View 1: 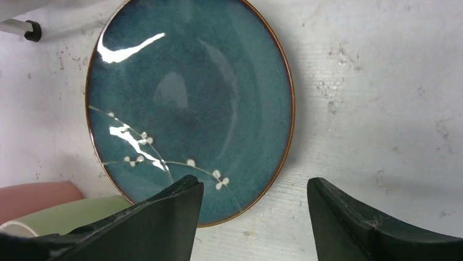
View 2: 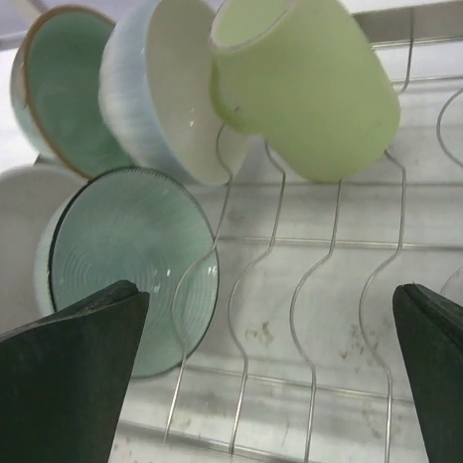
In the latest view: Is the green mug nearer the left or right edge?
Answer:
Right.
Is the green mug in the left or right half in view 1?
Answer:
Left.
